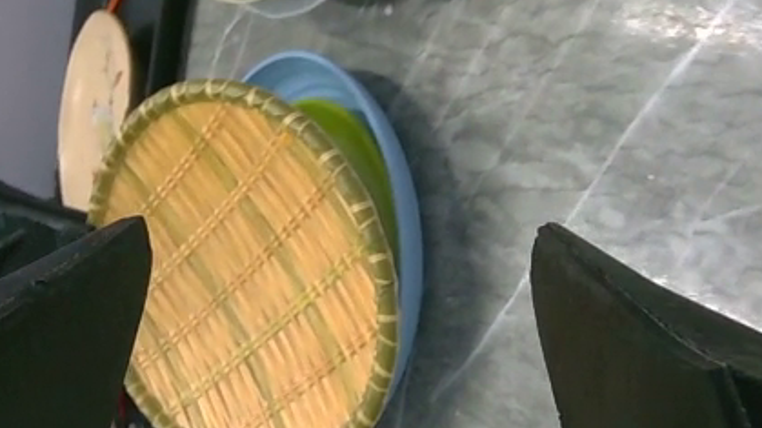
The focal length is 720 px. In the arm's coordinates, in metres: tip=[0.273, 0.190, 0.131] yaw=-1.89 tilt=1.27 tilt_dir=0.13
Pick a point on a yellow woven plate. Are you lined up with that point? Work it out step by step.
Yellow woven plate: at (264, 352)
Spot straight below the gripper: (666, 243)
Error right in the image ≈ -0.170 m
Error up in the image ≈ -0.046 m
Image right, in the arm's axes = (cos(yaw), sin(yaw)) = (cos(-1.89), sin(-1.89)) = (-0.314, -0.949)
Image up, in the arm's axes = (-sin(yaw), cos(yaw)) = (0.949, -0.314)
Move = error right × image right + error up × image up = -0.170 × (-0.314, -0.949) + (-0.046) × (0.949, -0.314) = (0.010, 0.176) m
New position = tip + move = (0.273, 0.190) + (0.010, 0.176) = (0.283, 0.366) m
Length of the move = √(0.010² + 0.176²) = 0.176 m
Lined up (within 0.02 m)? 0.176 ≥ 0.02, so no
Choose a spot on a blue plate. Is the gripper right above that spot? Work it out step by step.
Blue plate: at (297, 77)
Spot straight below the gripper: (666, 243)
Error right in the image ≈ -0.185 m
Error up in the image ≈ 0.087 m
Image right, in the arm's axes = (cos(yaw), sin(yaw)) = (cos(-1.89), sin(-1.89)) = (-0.314, -0.949)
Image up, in the arm's axes = (-sin(yaw), cos(yaw)) = (0.949, -0.314)
Move = error right × image right + error up × image up = -0.185 × (-0.314, -0.949) + 0.087 × (0.949, -0.314) = (0.141, 0.148) m
New position = tip + move = (0.273, 0.190) + (0.141, 0.148) = (0.414, 0.338) m
Length of the move = √(0.141² + 0.148²) = 0.204 m
Lined up (within 0.02 m)? 0.204 ≥ 0.02, so no
